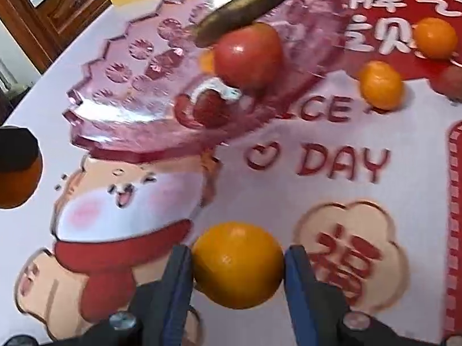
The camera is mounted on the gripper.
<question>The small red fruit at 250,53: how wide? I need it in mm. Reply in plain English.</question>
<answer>The span of the small red fruit at 250,53 from edge to edge is 62 millimetres.</answer>
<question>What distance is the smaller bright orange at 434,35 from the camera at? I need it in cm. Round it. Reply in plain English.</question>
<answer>The z-distance from the camera to the smaller bright orange at 434,35 is 27 centimetres.</answer>
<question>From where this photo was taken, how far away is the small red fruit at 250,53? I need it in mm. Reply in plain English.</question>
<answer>From where the picture was taken, the small red fruit at 250,53 is about 285 millimetres away.</answer>
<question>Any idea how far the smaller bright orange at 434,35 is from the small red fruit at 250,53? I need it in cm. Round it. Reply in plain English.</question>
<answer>The actual distance between the smaller bright orange at 434,35 and the small red fruit at 250,53 is close to 17 centimetres.</answer>
